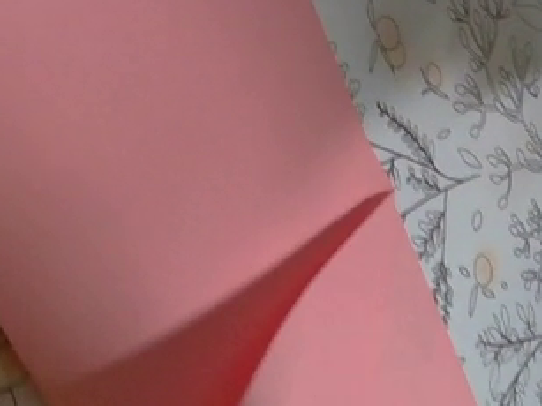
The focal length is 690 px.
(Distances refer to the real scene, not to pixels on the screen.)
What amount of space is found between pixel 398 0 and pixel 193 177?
0.085m

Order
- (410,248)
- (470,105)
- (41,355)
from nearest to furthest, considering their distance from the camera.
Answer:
(41,355)
(410,248)
(470,105)

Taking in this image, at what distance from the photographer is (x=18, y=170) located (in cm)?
10.4

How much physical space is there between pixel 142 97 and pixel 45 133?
0.020 m

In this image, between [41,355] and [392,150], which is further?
[392,150]

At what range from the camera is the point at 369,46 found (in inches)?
6.70

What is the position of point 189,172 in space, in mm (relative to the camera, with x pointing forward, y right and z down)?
(127, -15, -6)

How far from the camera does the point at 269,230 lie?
0.139 m

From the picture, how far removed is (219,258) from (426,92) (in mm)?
85

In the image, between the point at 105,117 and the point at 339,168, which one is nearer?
the point at 105,117

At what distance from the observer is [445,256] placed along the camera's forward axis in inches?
7.12

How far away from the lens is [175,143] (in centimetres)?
12.6

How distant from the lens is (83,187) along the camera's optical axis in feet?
0.365

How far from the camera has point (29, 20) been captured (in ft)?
0.357

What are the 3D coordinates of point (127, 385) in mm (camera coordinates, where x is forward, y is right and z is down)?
(112, -24, 30)

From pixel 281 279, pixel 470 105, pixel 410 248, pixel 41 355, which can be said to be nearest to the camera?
pixel 41 355

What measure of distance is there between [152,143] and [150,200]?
10 millimetres

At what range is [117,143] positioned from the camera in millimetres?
117

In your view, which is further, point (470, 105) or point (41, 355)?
point (470, 105)

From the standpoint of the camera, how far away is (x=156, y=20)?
0.127m

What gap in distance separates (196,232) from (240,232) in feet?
0.036

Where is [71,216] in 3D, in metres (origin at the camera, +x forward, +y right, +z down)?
(0.109, -0.032, 0.002)

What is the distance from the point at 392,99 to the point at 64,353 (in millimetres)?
105
